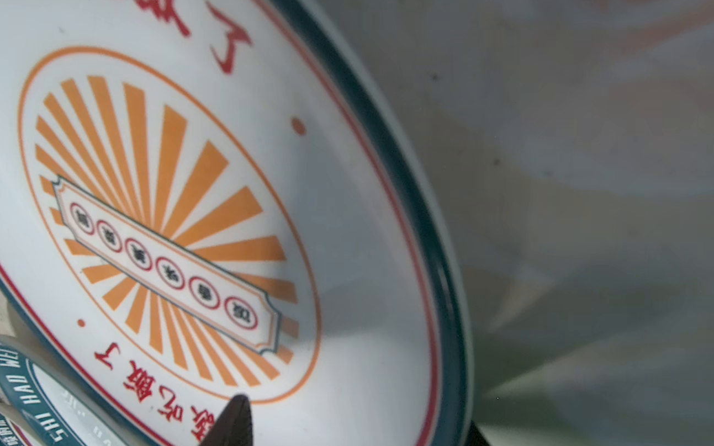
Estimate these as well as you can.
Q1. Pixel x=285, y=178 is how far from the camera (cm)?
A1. 7.5 centimetres

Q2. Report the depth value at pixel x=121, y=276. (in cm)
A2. 12.7 centimetres

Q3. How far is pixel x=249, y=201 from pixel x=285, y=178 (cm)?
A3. 1.3 centimetres

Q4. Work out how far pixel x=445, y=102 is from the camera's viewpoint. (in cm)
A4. 6.1 centimetres

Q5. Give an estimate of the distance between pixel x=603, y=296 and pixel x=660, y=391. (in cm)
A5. 2.2 centimetres

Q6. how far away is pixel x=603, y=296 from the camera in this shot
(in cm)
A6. 6.9 centimetres

